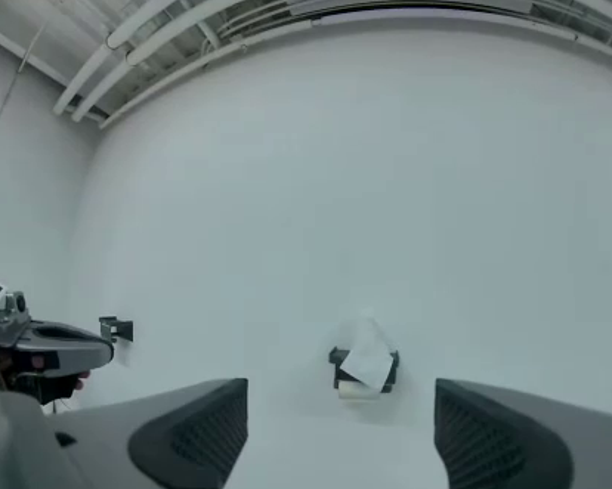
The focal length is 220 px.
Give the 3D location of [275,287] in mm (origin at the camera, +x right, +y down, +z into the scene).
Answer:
(-91, 126, 655)

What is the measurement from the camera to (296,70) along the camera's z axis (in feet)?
2.835

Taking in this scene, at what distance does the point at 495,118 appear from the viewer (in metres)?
0.531

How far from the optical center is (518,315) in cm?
40.2

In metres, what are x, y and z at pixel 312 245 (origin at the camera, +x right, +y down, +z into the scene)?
(0.019, 0.004, 0.644)

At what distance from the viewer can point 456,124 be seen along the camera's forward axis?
1.886 feet

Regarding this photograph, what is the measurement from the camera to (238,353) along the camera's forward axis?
2.135 feet

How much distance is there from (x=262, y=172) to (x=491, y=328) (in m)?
0.847

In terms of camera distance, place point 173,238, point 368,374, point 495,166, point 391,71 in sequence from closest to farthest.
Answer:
point 368,374 < point 495,166 < point 391,71 < point 173,238

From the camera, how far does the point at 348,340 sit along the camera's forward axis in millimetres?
547

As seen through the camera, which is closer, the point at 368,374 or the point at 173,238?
the point at 368,374

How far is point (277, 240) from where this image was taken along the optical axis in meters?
0.690

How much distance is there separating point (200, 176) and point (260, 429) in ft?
3.125

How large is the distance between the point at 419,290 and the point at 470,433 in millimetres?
526

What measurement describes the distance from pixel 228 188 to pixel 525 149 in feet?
3.306

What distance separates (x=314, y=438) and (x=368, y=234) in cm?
61.6

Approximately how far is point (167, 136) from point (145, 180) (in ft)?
0.839

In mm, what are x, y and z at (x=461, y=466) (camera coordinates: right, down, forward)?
(54, 80, 45)

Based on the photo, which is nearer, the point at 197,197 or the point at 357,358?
the point at 357,358

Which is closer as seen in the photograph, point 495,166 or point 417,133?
point 495,166

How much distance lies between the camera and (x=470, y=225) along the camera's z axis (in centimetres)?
50.0

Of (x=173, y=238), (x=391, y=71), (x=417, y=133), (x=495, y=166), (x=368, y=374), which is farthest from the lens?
(x=173, y=238)

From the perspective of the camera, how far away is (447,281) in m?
0.493
